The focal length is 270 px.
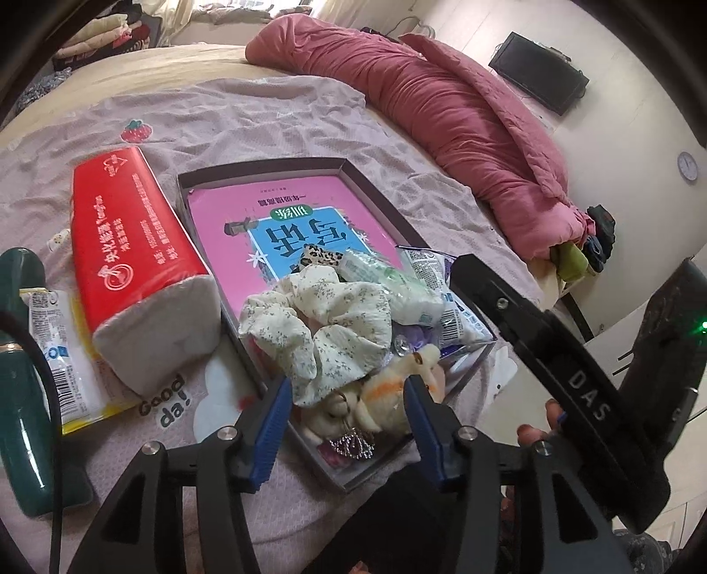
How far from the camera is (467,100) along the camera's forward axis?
495 mm

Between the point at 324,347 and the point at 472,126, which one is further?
the point at 472,126

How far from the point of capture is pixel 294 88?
0.470 metres

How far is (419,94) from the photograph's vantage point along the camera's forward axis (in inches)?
21.48

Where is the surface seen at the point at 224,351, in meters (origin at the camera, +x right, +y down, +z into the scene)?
(-0.092, 0.031, 0.181)

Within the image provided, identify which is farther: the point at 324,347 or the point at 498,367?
the point at 498,367

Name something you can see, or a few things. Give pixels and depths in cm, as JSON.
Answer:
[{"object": "cream floral scrunchie", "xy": [318, 327], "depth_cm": 16.8}, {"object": "cream plush toy", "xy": [376, 406], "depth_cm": 15.3}, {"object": "wrapped tissue pack", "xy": [398, 283], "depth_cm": 18.4}, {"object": "small sparkly keychain charm", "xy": [354, 444], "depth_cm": 15.5}, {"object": "red tissue brick", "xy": [137, 261], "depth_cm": 10.2}, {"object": "lilac sheet", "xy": [274, 111], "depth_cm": 41.7}]

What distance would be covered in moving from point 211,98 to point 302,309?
1.743 feet

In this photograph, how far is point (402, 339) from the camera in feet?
0.600

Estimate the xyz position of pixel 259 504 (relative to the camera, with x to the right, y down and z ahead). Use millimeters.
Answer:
(-59, 128, 136)

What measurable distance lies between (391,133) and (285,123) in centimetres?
32.7

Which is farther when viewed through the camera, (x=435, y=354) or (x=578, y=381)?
(x=435, y=354)

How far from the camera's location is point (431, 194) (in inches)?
16.89

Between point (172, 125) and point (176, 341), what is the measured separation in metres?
0.398

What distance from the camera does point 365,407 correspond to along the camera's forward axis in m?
0.156

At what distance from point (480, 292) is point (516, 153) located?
62.0 centimetres

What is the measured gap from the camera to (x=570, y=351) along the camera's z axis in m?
0.069

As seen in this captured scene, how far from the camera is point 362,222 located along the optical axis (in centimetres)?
31.6
